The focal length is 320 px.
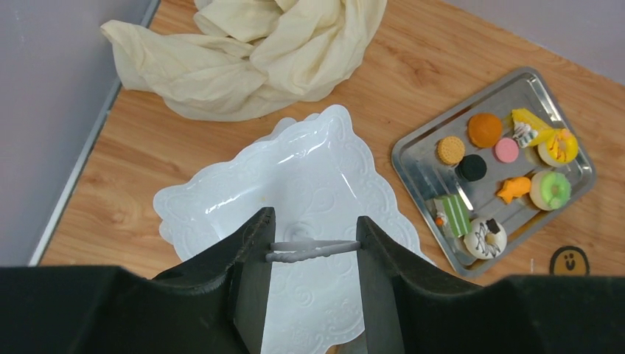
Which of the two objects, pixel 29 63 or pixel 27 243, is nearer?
pixel 29 63

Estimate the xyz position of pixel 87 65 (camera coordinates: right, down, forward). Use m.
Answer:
(-0.310, -0.155, 0.423)

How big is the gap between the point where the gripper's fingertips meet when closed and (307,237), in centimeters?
7.8

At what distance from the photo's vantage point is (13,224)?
391 mm

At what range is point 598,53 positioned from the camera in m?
0.58

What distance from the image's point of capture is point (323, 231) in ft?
0.74

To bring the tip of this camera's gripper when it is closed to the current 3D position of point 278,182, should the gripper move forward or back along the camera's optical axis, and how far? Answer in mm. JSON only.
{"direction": "forward", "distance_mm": 70}

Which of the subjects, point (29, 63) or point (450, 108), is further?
point (450, 108)

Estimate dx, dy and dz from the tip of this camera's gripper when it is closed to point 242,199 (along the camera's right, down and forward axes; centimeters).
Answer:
(-5.0, -0.6, 6.5)

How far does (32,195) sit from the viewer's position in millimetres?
405

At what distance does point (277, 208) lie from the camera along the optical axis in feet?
0.72

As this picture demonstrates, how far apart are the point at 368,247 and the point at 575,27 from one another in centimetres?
67.7

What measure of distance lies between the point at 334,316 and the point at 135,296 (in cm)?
20.5

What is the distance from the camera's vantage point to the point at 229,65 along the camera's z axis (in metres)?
0.46

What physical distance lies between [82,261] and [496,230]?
0.61 m

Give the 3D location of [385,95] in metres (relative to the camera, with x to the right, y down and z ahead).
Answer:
(0.114, -0.143, 0.535)

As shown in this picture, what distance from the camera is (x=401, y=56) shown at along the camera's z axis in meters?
0.55

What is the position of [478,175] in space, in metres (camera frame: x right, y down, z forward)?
(0.271, -0.008, 0.534)

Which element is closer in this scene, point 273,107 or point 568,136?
point 273,107

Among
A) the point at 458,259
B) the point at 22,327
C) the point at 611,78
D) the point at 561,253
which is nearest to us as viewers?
the point at 22,327

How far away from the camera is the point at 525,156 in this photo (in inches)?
22.50

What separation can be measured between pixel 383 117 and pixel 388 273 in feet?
1.56

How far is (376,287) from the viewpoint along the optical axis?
8.7 cm

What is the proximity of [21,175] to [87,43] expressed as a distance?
18.4cm

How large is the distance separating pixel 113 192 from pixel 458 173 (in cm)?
53.7

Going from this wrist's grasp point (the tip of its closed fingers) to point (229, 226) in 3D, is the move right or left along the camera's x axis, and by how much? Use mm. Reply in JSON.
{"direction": "left", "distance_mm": 58}

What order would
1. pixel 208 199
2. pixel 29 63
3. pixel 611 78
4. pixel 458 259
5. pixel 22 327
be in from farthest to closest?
pixel 611 78 > pixel 458 259 > pixel 29 63 > pixel 208 199 > pixel 22 327
